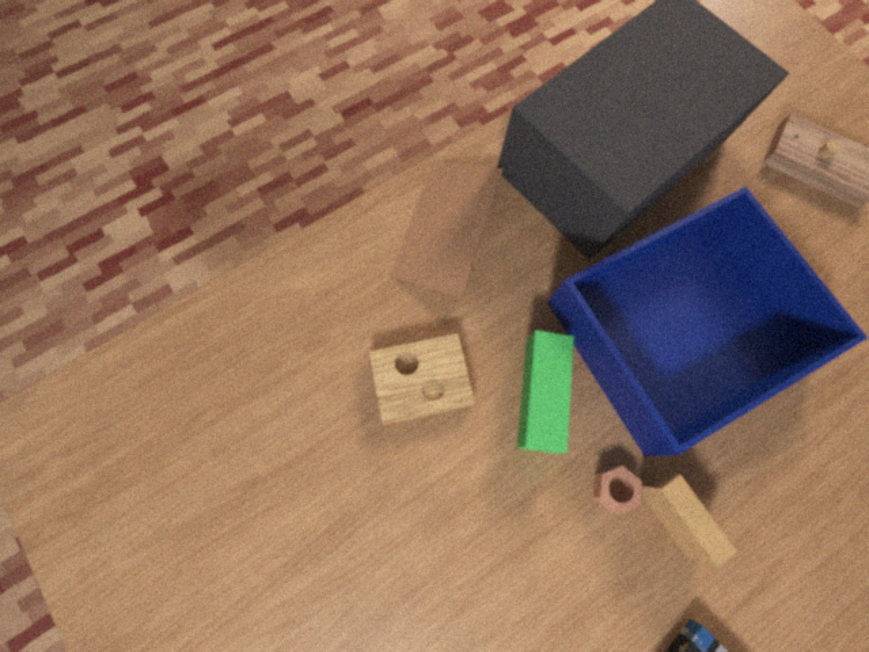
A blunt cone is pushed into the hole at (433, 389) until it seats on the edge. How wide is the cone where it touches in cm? Approximately 2.3 cm
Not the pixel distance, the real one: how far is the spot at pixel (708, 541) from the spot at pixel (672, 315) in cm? Approximately 22.7 cm
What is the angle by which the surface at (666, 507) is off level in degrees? Approximately 89°
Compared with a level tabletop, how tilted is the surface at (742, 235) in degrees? Approximately 90°
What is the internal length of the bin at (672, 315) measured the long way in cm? Approximately 21.6 cm
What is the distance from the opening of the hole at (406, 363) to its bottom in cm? Approximately 1.4 cm
